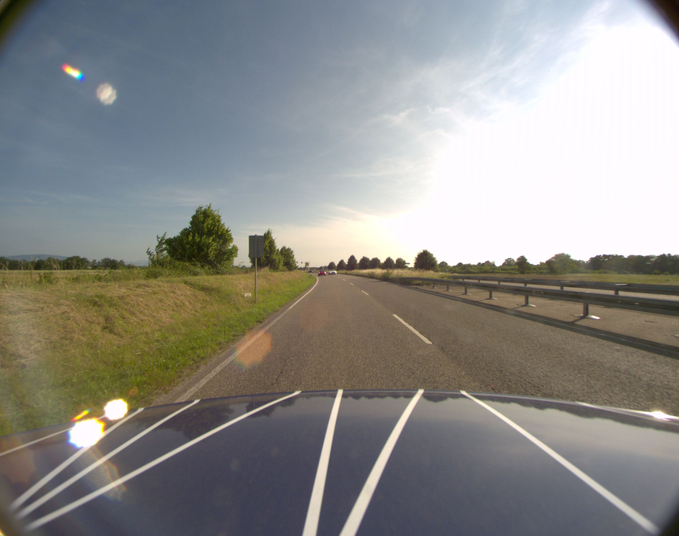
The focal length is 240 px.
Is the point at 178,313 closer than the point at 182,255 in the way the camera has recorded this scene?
Yes

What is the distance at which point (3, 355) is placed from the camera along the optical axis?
329cm

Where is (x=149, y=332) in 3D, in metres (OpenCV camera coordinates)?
(-4.32, 1.39, 5.37)

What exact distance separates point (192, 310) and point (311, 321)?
3615 mm

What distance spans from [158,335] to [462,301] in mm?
11213

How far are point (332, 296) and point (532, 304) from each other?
9451 millimetres

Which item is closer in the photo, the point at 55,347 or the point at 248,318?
the point at 55,347

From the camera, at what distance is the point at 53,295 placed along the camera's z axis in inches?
208

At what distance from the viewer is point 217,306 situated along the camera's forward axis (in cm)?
839

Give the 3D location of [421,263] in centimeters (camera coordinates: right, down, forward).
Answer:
(2076, -192, 6105)

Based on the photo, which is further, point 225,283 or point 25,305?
point 225,283

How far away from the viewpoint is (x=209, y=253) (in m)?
14.3

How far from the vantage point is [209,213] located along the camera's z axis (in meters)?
15.4

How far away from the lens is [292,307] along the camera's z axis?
10468 millimetres

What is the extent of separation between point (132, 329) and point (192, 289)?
11.8 feet

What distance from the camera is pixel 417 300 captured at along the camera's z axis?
37.7ft

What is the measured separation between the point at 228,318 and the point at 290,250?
40.6 metres

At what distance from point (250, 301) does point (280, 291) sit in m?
4.99

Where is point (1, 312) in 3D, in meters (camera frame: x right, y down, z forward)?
(-5.57, 0.69, 3.91)

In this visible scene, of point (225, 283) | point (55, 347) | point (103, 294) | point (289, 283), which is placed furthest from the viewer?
point (289, 283)

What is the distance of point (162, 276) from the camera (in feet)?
31.6

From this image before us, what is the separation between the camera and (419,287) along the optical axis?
728 inches

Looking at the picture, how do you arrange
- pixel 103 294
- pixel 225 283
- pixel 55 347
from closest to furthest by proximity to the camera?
1. pixel 55 347
2. pixel 103 294
3. pixel 225 283
